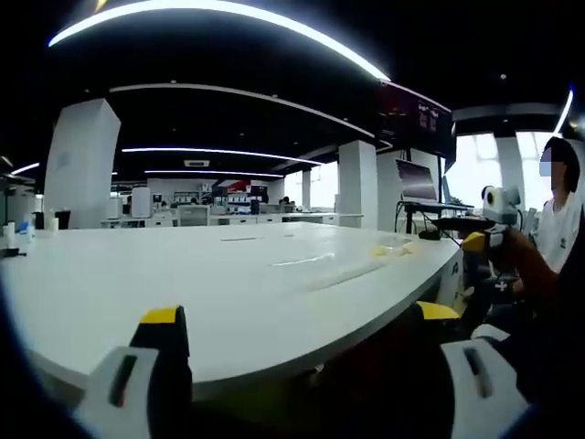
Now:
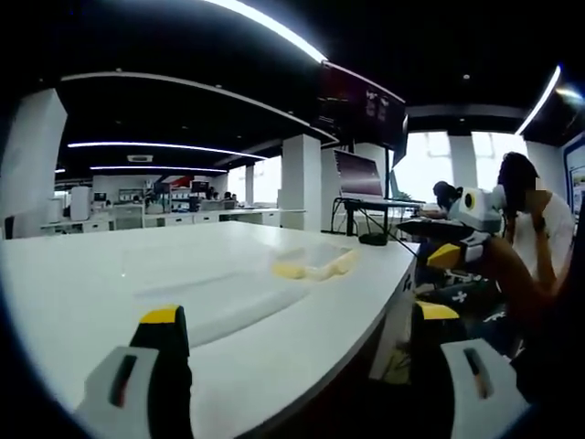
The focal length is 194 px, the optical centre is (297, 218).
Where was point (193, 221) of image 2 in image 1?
[256, 222]
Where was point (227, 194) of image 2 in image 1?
[285, 198]
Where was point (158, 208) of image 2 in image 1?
[221, 210]
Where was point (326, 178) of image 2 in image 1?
[382, 183]
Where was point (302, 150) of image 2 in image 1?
[358, 156]
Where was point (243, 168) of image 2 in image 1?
[300, 173]
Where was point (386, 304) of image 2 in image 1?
[441, 268]
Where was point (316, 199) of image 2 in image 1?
[372, 204]
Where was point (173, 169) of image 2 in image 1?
[229, 174]
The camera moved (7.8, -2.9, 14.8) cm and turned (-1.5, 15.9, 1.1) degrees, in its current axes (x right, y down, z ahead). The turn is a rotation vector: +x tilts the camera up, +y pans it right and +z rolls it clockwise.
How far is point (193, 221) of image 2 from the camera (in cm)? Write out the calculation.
Same point in image 1: (256, 222)
Lens distortion: too large to triangulate
Estimated depth ≈ 231.1 cm
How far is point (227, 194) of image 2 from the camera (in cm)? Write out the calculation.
Same point in image 1: (285, 198)
Lens distortion: small
With the camera's turn undone = (285, 198) rotated by (1.5, -15.9, -1.1) degrees = (228, 192)
Parallax in y = 192 − 194 = -2 px, too small to triangulate
Estimated depth ≈ 501.3 cm
